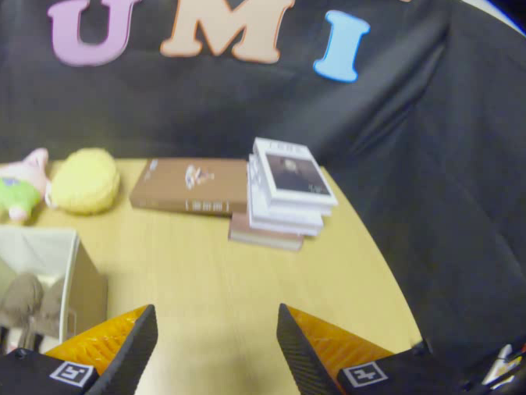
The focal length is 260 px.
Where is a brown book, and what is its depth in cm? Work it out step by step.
Location: (198, 186)
Opposite edges: (135, 185), (247, 188)
Apparent span = sqrt((247 - 135)^2 + (188 - 185)^2) = 112 px
Actual span ≈ 26.2 cm
Depth = focal length * actual span / apparent span = 260 * 26.2 / 112 = 60.8 cm
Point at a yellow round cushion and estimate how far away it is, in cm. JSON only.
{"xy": [83, 187], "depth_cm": 47.1}
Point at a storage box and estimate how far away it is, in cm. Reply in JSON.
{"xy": [52, 242], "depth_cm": 29.8}
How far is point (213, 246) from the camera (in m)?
0.530
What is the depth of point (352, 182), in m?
1.038
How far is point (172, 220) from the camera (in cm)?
56.4
